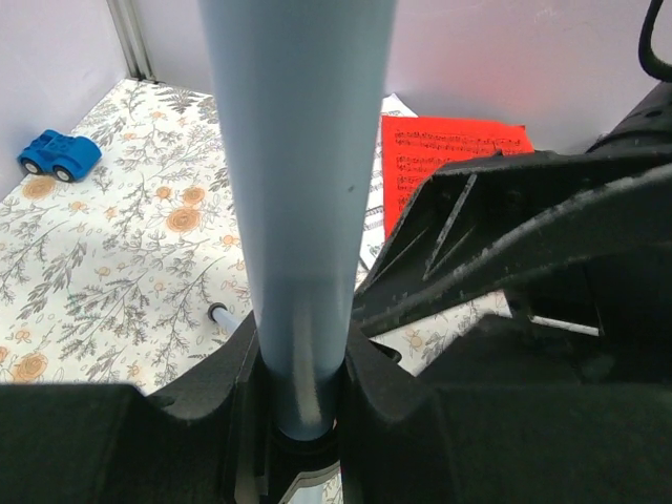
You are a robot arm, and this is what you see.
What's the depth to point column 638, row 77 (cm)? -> 60.2
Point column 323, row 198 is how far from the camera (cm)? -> 6.1
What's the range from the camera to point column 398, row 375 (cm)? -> 8.9
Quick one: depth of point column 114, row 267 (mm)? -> 486
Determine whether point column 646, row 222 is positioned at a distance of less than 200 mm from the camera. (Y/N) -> Y
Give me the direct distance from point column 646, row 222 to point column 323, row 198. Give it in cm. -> 10.0
